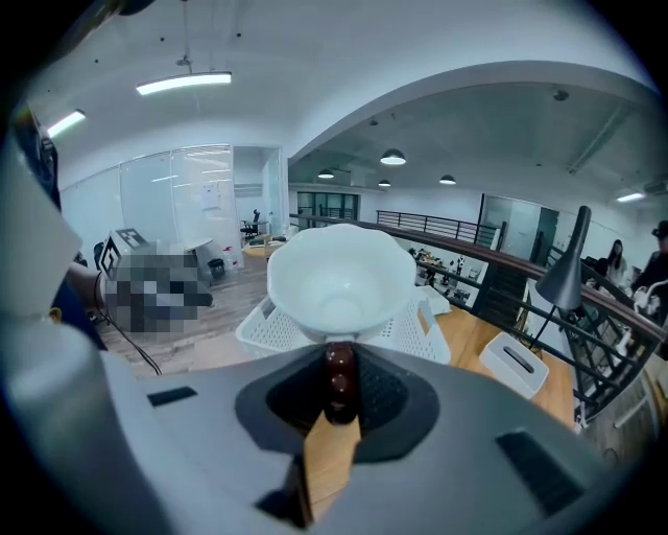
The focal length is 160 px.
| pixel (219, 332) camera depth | 133.9 centimeters |
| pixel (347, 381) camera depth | 9.0 centimeters |
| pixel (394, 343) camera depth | 43.6 centimeters |
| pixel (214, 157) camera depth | 200.0 centimeters |
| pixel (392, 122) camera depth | 271.2 centimeters |
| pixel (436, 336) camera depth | 23.3 centimeters |
